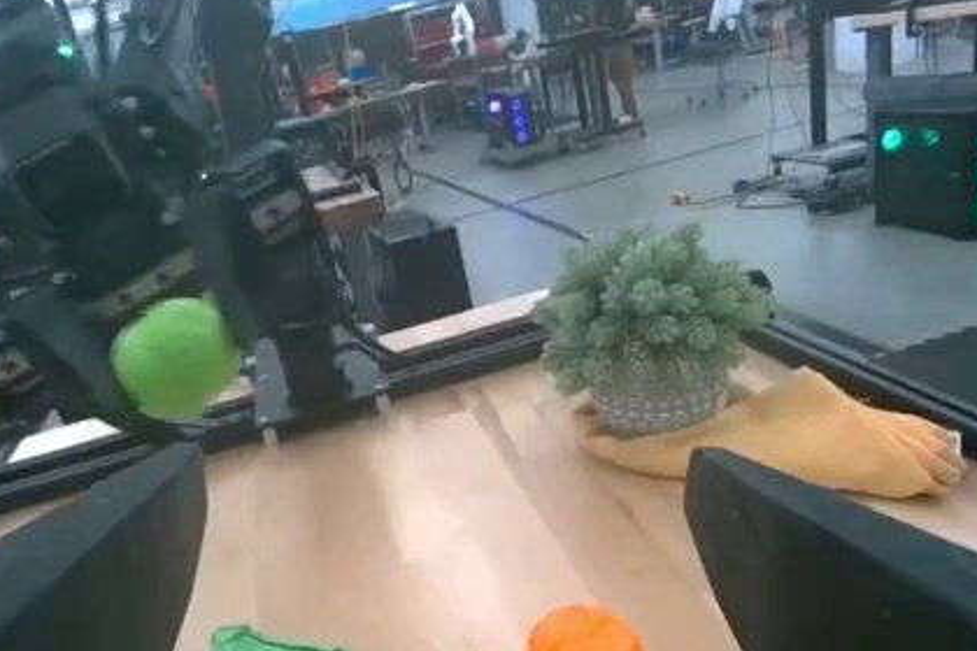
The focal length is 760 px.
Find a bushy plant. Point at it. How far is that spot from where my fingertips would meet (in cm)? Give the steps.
Where the fingertips would meet: pixel (459, 486), depth ≈ 10.9 cm
Bushy plant: pixel (650, 308), depth ≈ 45.7 cm
Ahead = object depth − fingertip depth = 45.7 − 10.9 = 34.8 cm
Right of the fingertips ≈ 15.0 cm
Down from the fingertips ≈ -4.9 cm
Straight-line distance = √(ahead² + right² + down²) = √(34.8² + 15.0² + (-4.9)²) = 38.2 cm
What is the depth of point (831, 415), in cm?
45.2
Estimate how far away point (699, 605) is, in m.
0.384
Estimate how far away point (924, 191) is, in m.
2.947
